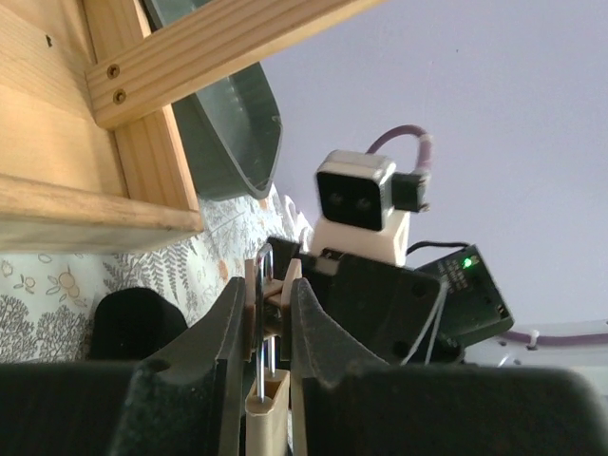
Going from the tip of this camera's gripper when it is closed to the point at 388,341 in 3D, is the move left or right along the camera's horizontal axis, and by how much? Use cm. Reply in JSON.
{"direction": "right", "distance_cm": 5.4}

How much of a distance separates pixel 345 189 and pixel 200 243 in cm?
21.1

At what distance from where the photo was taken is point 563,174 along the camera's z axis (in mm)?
739

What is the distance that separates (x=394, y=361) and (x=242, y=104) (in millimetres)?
566

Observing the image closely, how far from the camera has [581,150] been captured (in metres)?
0.73

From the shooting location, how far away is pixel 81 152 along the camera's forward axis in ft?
0.87

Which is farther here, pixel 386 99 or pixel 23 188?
pixel 386 99

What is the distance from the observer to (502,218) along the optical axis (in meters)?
0.77

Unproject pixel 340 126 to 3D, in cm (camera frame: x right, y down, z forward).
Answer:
(6.8, -19.3, 78.7)

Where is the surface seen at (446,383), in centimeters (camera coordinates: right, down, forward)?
(1.2, 1.3, 3.4)

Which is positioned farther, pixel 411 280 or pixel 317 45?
pixel 317 45

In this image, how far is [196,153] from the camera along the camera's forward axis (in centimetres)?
38.3

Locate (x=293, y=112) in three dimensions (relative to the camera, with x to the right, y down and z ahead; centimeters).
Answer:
(-2.3, -22.5, 79.7)

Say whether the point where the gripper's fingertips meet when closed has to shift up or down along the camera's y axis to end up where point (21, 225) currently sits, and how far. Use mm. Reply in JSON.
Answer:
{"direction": "up", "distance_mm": 22}

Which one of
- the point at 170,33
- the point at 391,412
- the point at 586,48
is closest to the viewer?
the point at 391,412

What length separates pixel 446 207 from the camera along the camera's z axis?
0.78 m

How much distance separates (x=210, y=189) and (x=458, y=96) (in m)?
0.53

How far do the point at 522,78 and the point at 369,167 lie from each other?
63.8 cm

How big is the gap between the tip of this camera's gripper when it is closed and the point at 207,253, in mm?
274

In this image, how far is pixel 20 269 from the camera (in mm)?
199

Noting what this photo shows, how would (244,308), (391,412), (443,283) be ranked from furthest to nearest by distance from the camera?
(443,283) → (244,308) → (391,412)

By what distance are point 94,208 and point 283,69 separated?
67.1 cm

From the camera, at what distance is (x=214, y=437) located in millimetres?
59

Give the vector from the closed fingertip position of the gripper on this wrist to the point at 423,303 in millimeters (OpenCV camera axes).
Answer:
(72, 17, 59)

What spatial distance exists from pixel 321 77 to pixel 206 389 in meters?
0.79

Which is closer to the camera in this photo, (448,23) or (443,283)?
(443,283)

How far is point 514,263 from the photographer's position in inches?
30.41
